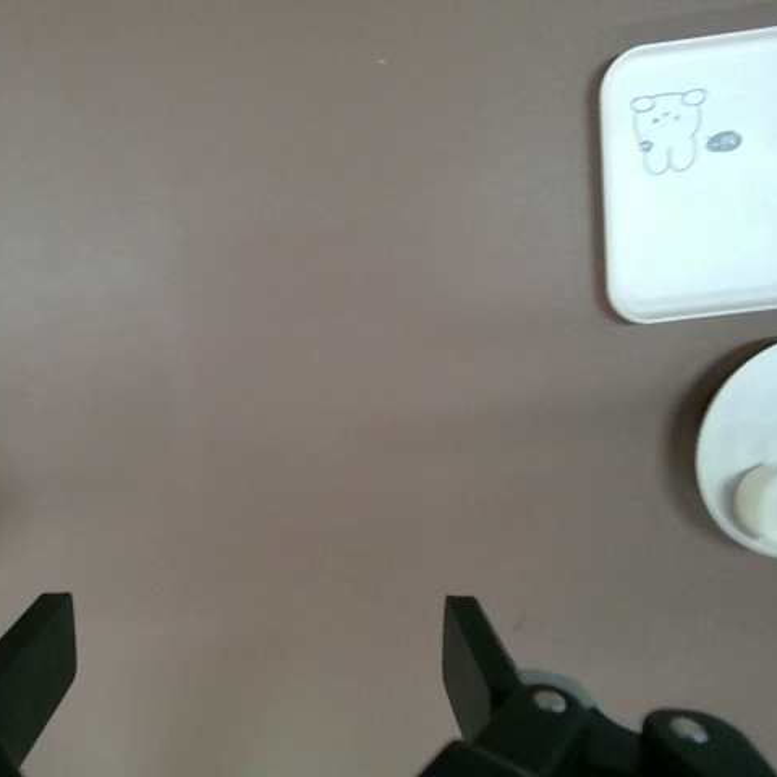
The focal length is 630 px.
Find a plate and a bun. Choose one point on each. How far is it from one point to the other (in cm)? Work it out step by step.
Plate: pixel (747, 434), depth ≈ 55.0 cm
Bun: pixel (771, 504), depth ≈ 52.4 cm
Offset in the image plane ≈ 5.7 cm
Depth offset = 55.0 - 52.4 = 2.6 cm
Distance = √(offset in the image plane² + depth offset²) = √(5.7² + 2.6²) = 6.3 cm
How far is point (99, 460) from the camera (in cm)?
57.0
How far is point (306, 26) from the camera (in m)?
0.504
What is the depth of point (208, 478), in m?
0.571
